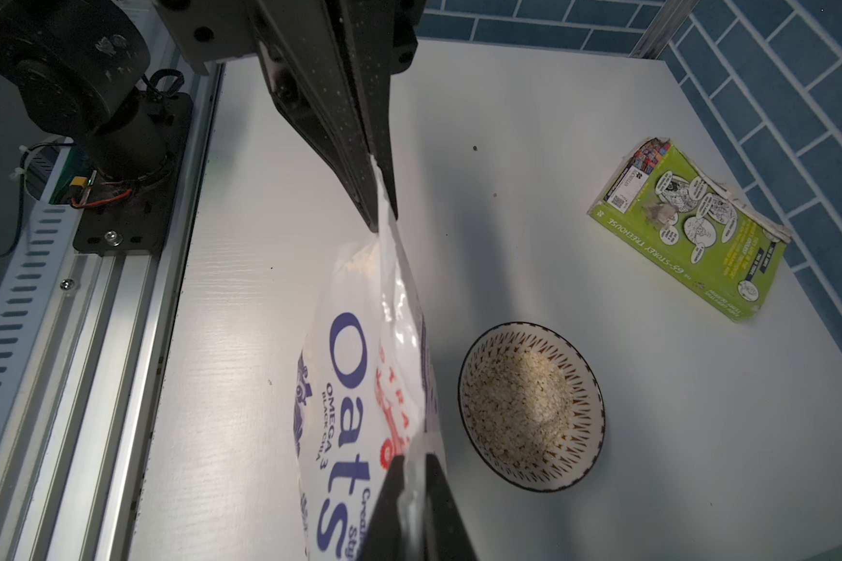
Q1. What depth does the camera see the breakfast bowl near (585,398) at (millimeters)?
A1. 271 mm

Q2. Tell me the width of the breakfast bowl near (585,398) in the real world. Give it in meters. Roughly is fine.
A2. 0.11 m

